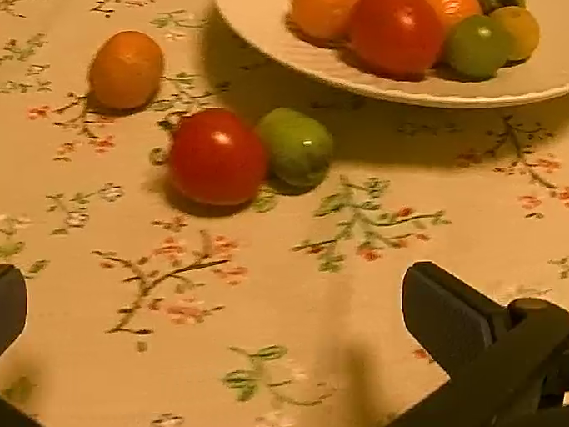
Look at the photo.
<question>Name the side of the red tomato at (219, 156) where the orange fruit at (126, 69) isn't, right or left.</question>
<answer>Right.</answer>
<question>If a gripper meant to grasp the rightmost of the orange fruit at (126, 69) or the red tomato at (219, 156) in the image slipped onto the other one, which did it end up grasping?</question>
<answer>The orange fruit.</answer>
